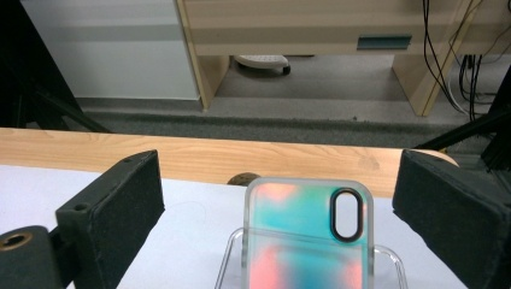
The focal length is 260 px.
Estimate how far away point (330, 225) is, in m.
0.155
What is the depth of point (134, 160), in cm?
8.3
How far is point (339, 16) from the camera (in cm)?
110.9
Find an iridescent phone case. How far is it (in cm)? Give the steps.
Location: (300, 255)
Opposite edges: (244, 233), (371, 233)
Apparent size = 371 - 244 = 127 px
Physical size ~ 7.4 cm
Distance from the camera = focal length * physical size / apparent size = 260 * 7.4 / 127 = 15.1 cm
